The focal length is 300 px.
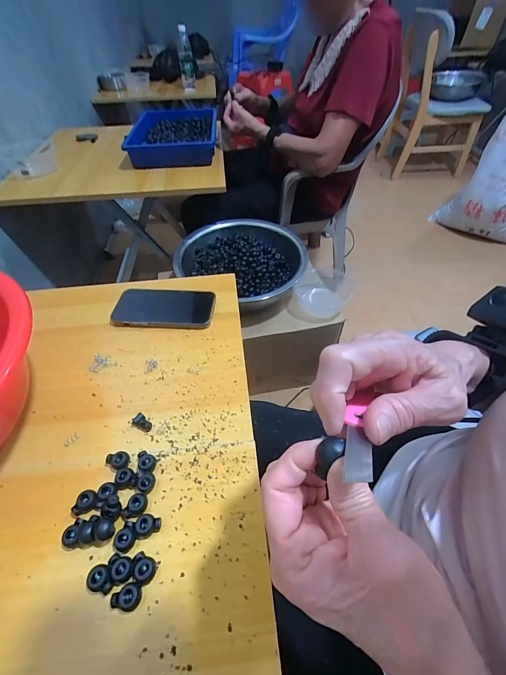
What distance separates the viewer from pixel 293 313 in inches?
30.53

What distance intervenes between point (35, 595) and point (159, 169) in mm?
887

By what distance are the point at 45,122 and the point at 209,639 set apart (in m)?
1.415

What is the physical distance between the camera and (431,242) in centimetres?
146.0

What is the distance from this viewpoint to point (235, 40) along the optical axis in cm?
213.7

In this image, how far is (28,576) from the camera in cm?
25.6

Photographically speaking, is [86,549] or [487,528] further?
[86,549]

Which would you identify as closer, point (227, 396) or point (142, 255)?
point (227, 396)

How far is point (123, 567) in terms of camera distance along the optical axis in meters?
0.251

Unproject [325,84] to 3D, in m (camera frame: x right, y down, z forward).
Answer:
(0.185, -0.646, 0.780)

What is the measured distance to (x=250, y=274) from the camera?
0.795 metres

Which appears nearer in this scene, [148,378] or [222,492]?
[222,492]

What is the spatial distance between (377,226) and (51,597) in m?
1.918

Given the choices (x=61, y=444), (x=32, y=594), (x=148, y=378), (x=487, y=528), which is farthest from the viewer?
(x=148, y=378)

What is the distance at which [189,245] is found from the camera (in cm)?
80.5

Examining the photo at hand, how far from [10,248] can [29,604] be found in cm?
85.7

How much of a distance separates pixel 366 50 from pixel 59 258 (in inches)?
46.30

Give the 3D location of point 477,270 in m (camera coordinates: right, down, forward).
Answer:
(0.993, -0.296, 1.348)

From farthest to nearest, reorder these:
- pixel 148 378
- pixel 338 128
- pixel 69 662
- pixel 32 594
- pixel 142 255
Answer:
pixel 142 255 > pixel 338 128 > pixel 148 378 > pixel 32 594 > pixel 69 662

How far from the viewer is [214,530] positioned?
27.6 centimetres

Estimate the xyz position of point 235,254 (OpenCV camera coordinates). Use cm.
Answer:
(-4.7, -21.7, 79.6)

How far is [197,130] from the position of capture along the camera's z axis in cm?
99.5

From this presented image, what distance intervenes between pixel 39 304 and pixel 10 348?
0.683ft
